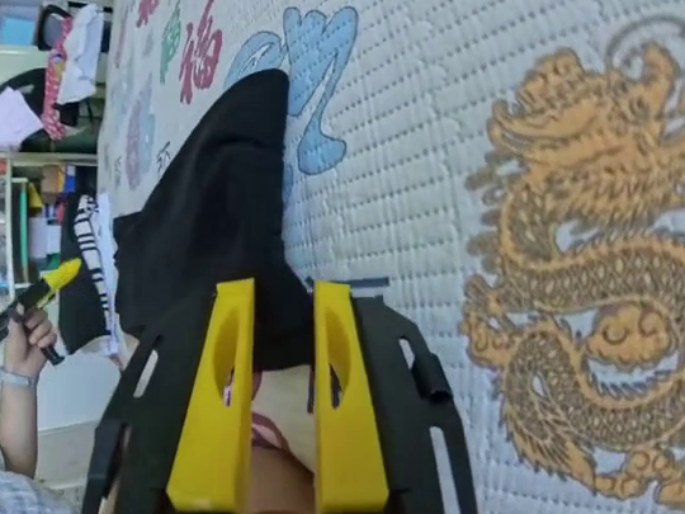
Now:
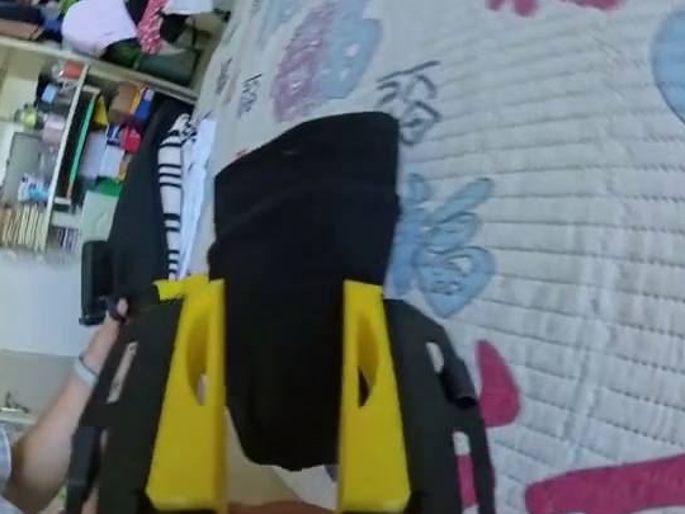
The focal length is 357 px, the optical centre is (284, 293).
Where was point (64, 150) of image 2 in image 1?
[10, 240]
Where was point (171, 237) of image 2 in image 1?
[99, 285]
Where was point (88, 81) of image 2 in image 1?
[14, 173]
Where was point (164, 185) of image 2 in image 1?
[84, 250]
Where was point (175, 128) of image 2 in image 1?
[81, 207]
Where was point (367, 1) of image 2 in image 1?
[150, 100]
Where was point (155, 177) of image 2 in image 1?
[77, 246]
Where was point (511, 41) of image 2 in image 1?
[187, 121]
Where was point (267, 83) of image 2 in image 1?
[123, 162]
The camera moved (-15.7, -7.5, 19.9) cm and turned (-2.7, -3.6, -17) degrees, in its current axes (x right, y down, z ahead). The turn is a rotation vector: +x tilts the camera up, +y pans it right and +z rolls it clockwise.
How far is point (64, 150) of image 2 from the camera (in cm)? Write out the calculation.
In image 1: (10, 240)
Lens distortion: too large to triangulate
Depth ≈ 184.8 cm
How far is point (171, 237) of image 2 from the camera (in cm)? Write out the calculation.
In image 1: (99, 285)
Lens distortion: too large to triangulate
Depth ≈ 58.7 cm
